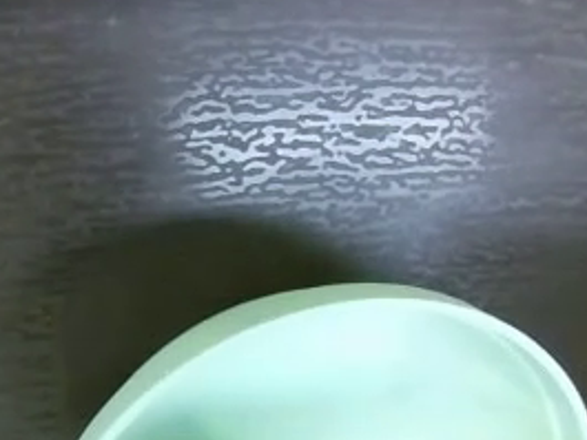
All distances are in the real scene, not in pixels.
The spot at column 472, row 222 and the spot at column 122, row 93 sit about 8.7 centimeters from each other.
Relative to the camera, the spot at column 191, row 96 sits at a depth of 16.6 centimeters.
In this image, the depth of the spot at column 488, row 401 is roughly 17.0 centimeters.
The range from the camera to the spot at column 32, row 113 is 15.8 centimeters.
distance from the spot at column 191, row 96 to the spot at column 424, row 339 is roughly 7.1 centimeters
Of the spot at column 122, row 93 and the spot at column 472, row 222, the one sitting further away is the spot at column 472, row 222.
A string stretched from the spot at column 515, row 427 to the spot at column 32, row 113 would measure 12.2 centimeters.
